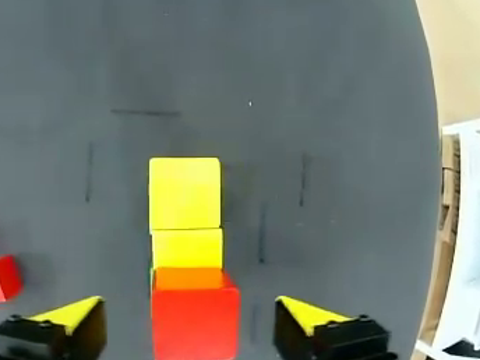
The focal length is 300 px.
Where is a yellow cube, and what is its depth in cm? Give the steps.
Position in the image: (183, 184)
Edge pixels: (184, 158), (184, 229)
Span in the image = 229 - 158 = 71 px
True span: about 3.0 cm
Depth = focal length * true span / span in the image = 300 * 3.0 / 71 = 12.7 cm
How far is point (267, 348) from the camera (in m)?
0.219
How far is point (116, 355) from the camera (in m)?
0.206
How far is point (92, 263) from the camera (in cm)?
20.3
